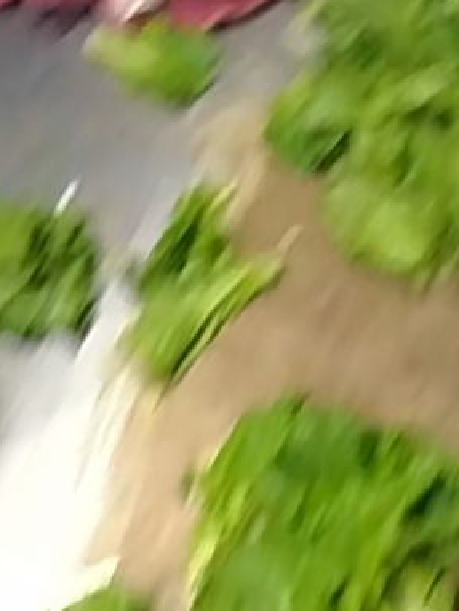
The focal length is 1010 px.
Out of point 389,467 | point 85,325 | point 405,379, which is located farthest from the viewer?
point 85,325

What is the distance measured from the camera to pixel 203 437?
0.52 m

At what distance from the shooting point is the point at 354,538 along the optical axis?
43.4cm

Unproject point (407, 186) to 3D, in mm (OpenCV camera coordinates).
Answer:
(95, -64, 534)

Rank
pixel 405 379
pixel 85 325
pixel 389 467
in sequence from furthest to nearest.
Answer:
1. pixel 85 325
2. pixel 405 379
3. pixel 389 467

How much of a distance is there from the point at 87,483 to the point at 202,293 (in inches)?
4.43

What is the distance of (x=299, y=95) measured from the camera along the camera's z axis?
610mm

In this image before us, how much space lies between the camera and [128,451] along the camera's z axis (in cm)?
51.7

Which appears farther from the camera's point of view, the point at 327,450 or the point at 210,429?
the point at 210,429

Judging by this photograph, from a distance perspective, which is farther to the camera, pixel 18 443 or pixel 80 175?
pixel 80 175

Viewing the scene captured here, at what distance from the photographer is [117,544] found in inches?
19.48

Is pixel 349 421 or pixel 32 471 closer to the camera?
pixel 349 421

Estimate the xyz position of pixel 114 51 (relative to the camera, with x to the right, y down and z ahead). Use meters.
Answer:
(-0.075, -0.165, 0.654)

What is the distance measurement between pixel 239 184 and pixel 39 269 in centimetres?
12.7

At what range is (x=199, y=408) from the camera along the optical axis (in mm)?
526

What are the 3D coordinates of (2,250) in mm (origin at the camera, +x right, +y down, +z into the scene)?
(-119, -30, 544)

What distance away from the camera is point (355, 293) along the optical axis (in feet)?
1.79

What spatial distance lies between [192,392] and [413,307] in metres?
0.12

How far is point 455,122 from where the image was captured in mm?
553

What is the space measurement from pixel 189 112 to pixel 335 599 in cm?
33.0

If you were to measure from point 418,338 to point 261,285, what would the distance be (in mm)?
91

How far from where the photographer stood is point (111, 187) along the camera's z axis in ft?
2.01

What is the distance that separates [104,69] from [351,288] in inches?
9.09
